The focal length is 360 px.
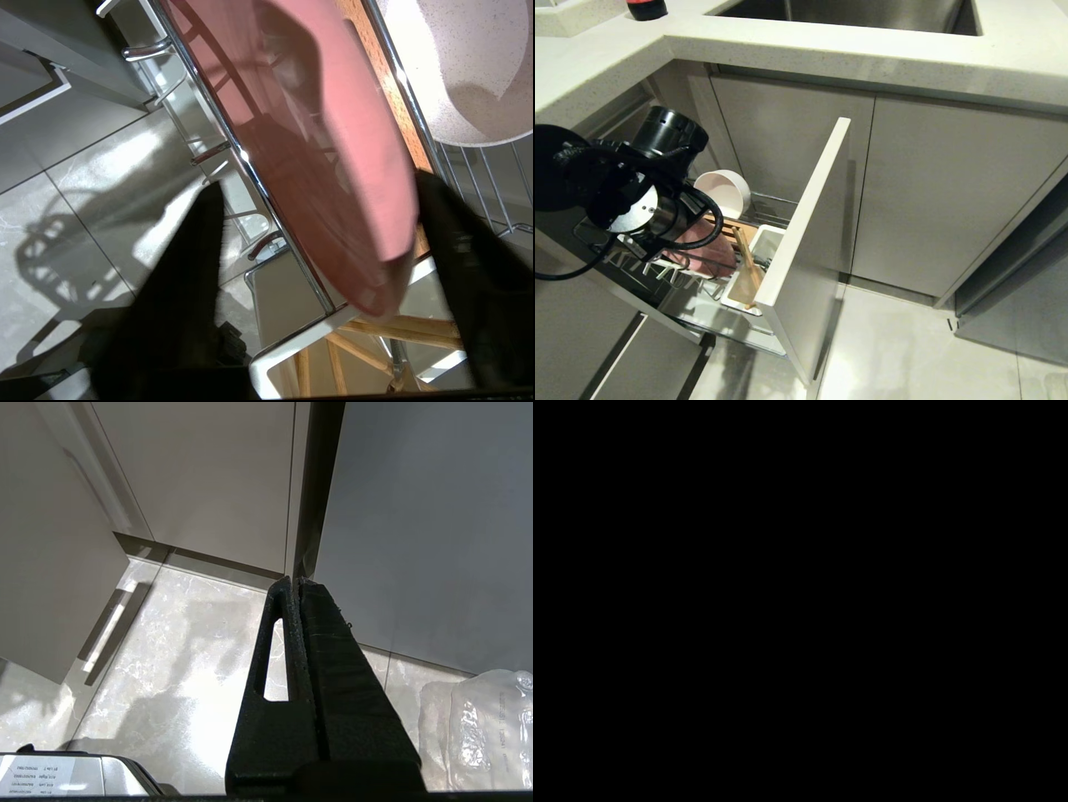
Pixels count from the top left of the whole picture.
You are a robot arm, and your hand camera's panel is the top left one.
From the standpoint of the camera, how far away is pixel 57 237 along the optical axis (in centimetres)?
73.6

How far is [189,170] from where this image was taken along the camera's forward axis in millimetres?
748

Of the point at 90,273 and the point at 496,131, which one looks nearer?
the point at 496,131

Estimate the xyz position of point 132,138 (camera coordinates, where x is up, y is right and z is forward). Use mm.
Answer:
(119, -258, 724)

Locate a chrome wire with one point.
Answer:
(249, 169)

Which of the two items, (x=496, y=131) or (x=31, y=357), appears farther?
(x=31, y=357)

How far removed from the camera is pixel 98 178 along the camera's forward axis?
73.1 centimetres

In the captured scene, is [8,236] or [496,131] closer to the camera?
[496,131]

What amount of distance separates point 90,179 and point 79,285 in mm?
214

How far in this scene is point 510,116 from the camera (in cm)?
18.5

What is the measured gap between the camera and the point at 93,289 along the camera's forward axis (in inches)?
29.57

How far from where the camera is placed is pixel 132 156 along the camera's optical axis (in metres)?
0.731

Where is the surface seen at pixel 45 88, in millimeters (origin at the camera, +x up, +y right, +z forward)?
(91, -178, 309)

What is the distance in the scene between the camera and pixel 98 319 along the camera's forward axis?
29.66 inches

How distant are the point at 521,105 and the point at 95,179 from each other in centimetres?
71.9

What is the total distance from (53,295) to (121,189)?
25.0 centimetres

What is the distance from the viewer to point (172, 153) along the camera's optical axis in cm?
74.1

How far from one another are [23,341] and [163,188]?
1.354ft
